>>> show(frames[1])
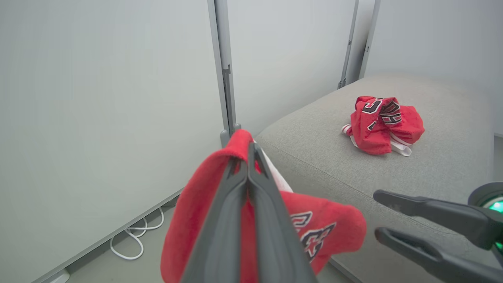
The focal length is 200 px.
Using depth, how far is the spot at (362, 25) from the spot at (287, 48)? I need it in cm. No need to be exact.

75 cm.

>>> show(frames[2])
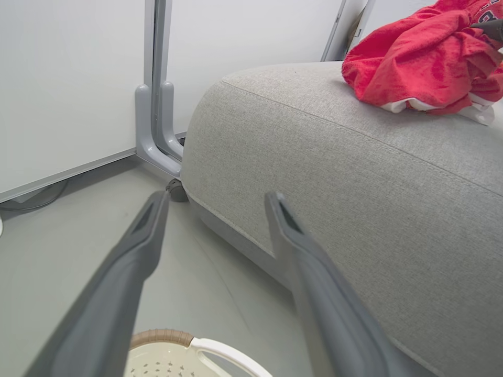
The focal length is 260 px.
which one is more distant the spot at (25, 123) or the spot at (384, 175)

The spot at (25, 123).

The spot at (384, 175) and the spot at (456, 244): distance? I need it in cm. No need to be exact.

9 cm.

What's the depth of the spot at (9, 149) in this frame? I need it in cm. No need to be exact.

40 cm.

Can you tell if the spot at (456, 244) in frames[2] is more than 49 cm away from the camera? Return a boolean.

False

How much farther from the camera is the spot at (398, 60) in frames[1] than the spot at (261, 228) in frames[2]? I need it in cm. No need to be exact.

73 cm.

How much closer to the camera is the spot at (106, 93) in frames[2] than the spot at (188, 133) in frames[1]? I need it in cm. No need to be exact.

21 cm.

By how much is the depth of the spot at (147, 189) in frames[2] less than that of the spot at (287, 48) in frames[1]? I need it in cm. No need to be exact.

27 cm.

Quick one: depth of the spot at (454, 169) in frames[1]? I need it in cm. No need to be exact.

40 cm.

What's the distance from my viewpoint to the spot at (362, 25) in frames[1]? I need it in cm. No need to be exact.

126 cm.

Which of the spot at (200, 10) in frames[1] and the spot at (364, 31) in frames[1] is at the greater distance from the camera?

The spot at (364, 31) in frames[1].

